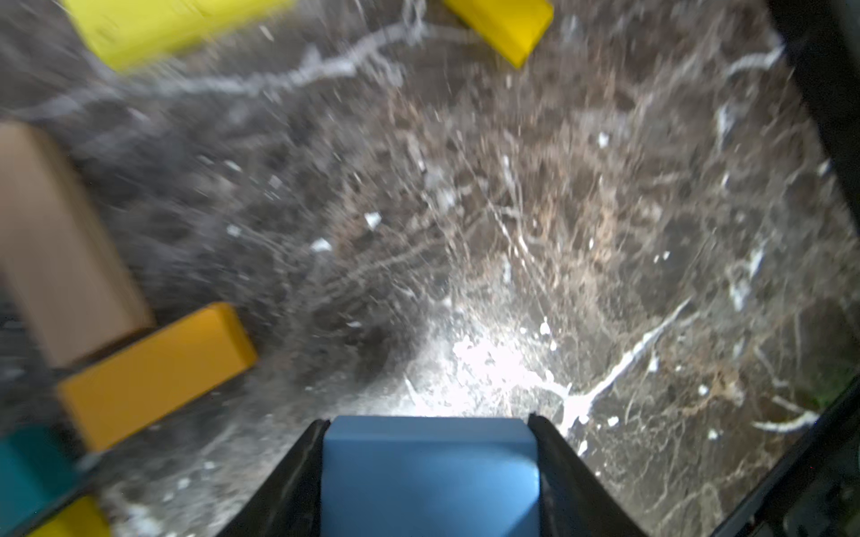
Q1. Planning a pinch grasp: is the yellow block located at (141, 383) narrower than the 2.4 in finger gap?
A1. Yes.

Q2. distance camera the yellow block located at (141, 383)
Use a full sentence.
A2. Along the camera's viewing axis, the yellow block located at (141, 383) is 117 mm out.

